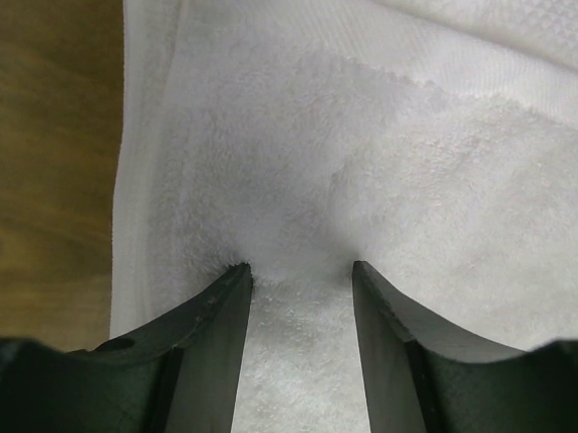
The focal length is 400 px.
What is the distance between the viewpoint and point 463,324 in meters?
0.173

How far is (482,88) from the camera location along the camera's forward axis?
0.458ft

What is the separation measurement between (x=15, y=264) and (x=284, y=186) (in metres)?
0.095

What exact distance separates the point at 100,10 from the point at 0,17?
0.026 m

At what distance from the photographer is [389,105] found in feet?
0.438

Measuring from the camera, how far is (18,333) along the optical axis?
0.143 meters

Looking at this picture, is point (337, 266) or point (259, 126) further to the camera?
point (337, 266)

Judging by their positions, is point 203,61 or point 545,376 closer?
point 545,376

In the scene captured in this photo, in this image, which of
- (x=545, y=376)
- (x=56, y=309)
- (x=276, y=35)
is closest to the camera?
(x=545, y=376)

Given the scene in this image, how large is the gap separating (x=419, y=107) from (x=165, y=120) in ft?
0.281

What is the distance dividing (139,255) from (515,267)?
158 millimetres

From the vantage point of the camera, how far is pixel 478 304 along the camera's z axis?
17.3cm

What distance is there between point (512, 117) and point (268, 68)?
94mm

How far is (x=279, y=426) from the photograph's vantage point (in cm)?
17.1

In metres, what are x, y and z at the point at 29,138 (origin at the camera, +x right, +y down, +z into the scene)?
(-0.080, -0.024, 0.125)

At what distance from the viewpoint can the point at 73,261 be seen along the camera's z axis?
5.53 inches

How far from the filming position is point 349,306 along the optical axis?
16.0 centimetres

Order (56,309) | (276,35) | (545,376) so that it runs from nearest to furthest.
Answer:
1. (545,376)
2. (276,35)
3. (56,309)

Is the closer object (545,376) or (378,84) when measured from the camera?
(545,376)

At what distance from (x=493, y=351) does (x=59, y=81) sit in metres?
0.135

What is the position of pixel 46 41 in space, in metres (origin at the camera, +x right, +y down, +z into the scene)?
(-0.071, -0.051, 0.118)

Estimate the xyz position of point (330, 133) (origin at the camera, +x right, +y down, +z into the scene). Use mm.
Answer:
(14, -29, 135)

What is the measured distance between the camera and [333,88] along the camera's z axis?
130 mm
